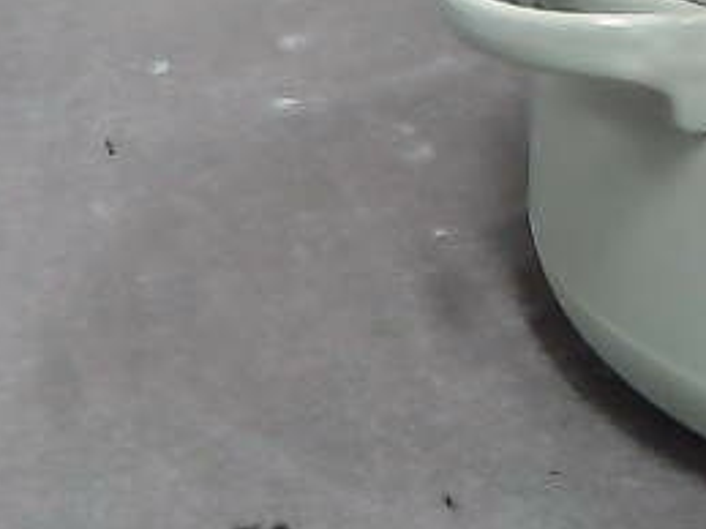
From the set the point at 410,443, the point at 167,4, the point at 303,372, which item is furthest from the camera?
the point at 167,4

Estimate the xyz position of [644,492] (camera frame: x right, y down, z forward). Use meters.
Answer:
(0.071, 0.056, 0.307)

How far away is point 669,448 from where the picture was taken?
0.319 metres

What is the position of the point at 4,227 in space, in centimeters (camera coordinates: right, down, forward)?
(-13.1, -1.4, 45.9)

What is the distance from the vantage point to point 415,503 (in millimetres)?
310

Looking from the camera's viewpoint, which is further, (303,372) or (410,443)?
(303,372)

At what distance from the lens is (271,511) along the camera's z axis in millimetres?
312

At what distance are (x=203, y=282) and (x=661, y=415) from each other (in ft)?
0.518

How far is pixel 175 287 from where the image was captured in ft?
1.347

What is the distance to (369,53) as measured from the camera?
57.2 centimetres

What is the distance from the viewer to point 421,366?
360 mm

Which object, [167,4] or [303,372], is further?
[167,4]

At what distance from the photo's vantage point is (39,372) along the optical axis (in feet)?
1.227

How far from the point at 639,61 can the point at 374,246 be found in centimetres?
18.7

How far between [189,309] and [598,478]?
0.148m

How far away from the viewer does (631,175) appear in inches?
10.93

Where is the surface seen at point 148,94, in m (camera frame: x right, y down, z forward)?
(-0.092, -0.077, 0.557)

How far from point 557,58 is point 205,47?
378 mm

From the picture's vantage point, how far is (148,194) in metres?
0.471

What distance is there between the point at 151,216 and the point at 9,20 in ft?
0.868

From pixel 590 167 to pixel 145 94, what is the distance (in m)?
0.307

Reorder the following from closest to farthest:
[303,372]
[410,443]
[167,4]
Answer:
[410,443] < [303,372] < [167,4]

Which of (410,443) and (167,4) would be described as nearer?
(410,443)
